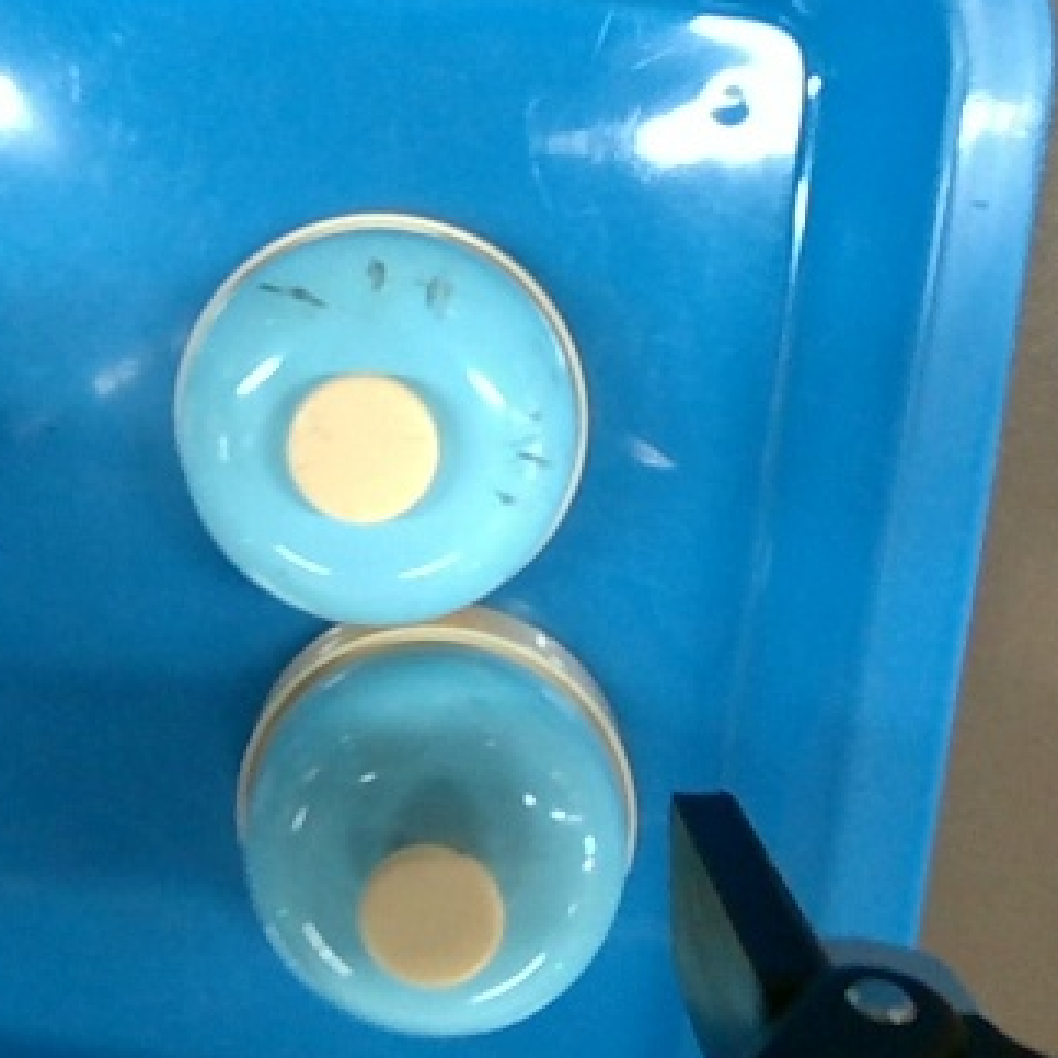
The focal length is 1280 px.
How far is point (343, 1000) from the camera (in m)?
0.186
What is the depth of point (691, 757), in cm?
21.2
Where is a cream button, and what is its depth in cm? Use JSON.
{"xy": [435, 855], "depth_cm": 17.6}
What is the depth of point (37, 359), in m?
0.213
